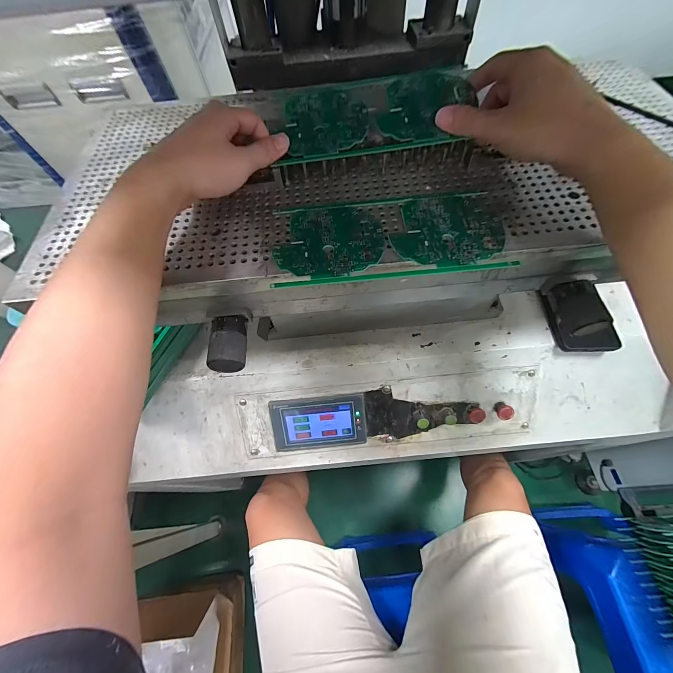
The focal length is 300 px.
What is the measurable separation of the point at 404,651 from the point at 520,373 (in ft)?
1.503

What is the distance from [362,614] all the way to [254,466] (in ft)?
1.015

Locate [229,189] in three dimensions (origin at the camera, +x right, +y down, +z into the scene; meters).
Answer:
(-0.095, -0.130, 0.263)

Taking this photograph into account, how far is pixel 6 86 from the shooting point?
621mm

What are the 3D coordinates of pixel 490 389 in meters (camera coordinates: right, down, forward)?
(0.225, 0.077, 0.433)

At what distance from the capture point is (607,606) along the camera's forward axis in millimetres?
537

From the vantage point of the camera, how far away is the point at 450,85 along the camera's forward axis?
0.976ft

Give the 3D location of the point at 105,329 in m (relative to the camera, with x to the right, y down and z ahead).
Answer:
(-0.145, -0.004, 0.186)

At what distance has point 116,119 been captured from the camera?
39.2cm

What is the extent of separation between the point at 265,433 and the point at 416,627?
0.399 m

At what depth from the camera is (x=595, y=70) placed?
38.4 centimetres

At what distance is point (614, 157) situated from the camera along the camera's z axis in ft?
0.658

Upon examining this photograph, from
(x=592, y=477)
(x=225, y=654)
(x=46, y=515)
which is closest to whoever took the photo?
(x=46, y=515)

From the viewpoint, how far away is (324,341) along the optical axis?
43.7 centimetres

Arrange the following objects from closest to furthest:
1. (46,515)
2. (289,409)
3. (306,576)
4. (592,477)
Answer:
(46,515) < (289,409) < (306,576) < (592,477)

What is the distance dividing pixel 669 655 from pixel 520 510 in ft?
0.879

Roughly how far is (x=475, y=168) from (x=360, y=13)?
0.413 m

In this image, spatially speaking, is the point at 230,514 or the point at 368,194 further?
the point at 230,514

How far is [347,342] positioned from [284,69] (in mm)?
471

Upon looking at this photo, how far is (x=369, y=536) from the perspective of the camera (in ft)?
3.150

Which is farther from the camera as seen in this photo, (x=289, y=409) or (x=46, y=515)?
(x=289, y=409)

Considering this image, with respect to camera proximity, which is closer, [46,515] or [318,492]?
[46,515]

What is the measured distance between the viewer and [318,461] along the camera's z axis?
1.533ft
